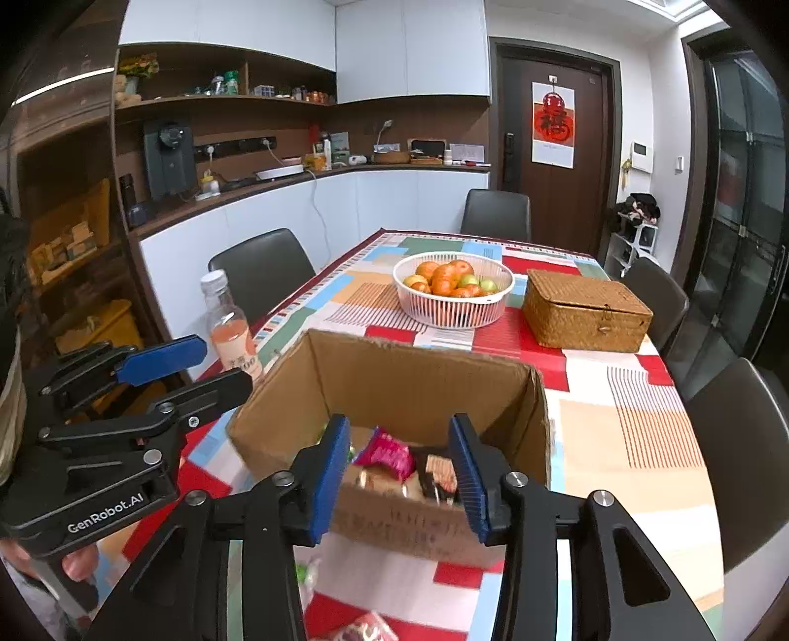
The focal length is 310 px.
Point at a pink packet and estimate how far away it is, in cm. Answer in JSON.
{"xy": [384, 450], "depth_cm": 31.6}
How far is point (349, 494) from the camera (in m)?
0.174
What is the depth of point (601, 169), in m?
1.654
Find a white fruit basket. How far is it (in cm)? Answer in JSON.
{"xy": [442, 312], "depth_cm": 54.5}
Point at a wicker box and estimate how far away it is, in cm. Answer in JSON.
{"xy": [571, 312], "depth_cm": 46.8}
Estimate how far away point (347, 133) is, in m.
1.933
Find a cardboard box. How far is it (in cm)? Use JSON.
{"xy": [407, 390], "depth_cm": 30.7}
